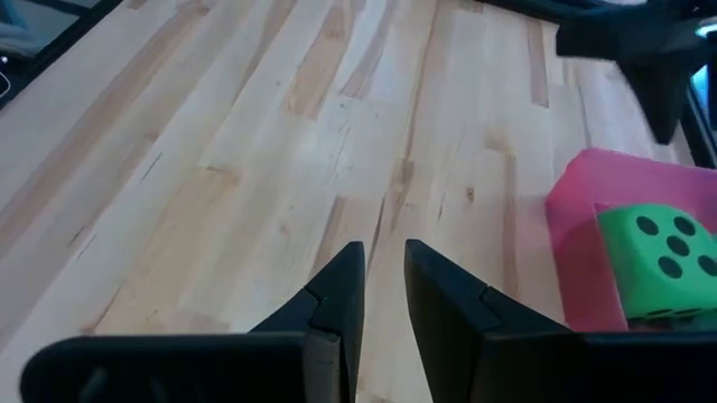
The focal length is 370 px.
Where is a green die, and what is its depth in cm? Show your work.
Position in the image: (658, 241)
Edges: (649, 204), (679, 316)
Apparent span = √((679 − 649)² + (316 − 204)²) = 116 px
Actual span ≈ 8.4 cm
Distance = focal length × actual span ÷ apparent span = 370 × 8.4 ÷ 116 = 26.8 cm
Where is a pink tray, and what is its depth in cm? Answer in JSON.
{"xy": [611, 179], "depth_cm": 34.9}
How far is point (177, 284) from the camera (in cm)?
27.6
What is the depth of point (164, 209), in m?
0.306
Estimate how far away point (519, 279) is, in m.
0.322
